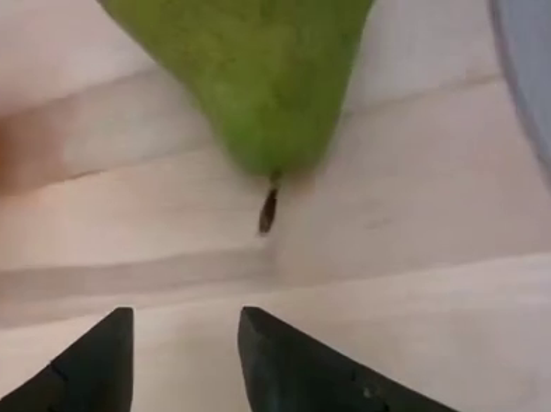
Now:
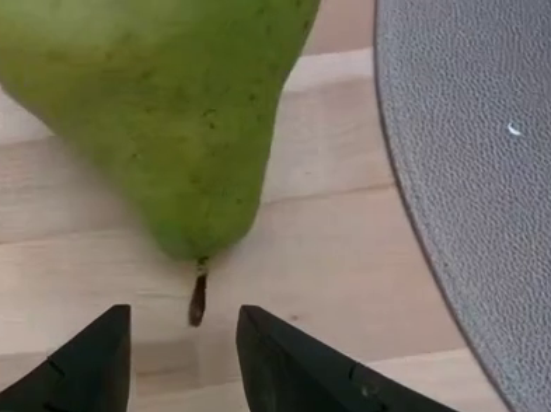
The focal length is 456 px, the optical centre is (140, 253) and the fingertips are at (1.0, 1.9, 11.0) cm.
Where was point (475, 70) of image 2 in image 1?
out of view
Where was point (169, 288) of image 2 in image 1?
[246, 201]
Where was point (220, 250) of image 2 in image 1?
[296, 163]
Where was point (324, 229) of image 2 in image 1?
[419, 131]
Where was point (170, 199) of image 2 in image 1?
[251, 116]
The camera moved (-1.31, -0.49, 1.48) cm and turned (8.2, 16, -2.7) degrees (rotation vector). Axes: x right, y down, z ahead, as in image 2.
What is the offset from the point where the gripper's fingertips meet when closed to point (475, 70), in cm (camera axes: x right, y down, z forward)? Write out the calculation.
Same point in image 1: out of view, so can't triangulate
Estimated depth ≈ 15.1 cm
Right of the camera ≈ 11.3 cm
Down from the camera ≈ -6.2 cm
Offset = (right, down, depth) − fingertips = (11.3, -6.2, 15.1) − (1.0, 1.9, 11.0) = (10.3, -8.1, 4.1) cm
Between the fingers? no
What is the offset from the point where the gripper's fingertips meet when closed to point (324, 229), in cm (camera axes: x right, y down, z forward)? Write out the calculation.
Same point in image 1: (419, 131)
Lens distortion: small
Corrected for the turn = (419, 131) rotated by (-8.2, -16, 2.7) degrees = (265, 218)
Parallax in x = 265 − 324 = -59 px
Pixels from centre = 265 − 140 = 125 px
Depth = (focal length × move right − pixels from centre × move ahead) ÷ parallax = (456 × (-1.31) − 125 × 1.48) ÷ (-59) = (-597.36 − 185) ÷ (-59) = -782.36 ÷ (-59) = 13.3 cm
Right of the camera = (x − centre x) × depth ÷ focal length = (324 − 140) × 13.3 ÷ 456 = 5.4 cm
Down from the camera = (y − centre y) × depth ÷ focal length = (229 − 253) × 13.3 ÷ 456 = -0.7 cm
Offset = (right, down, depth) − fingertips = (5.4, -0.7, 13.3) − (1.0, 1.9, 11.0) = (4.4, -2.6, 2.3) cm
Between the fingers? no
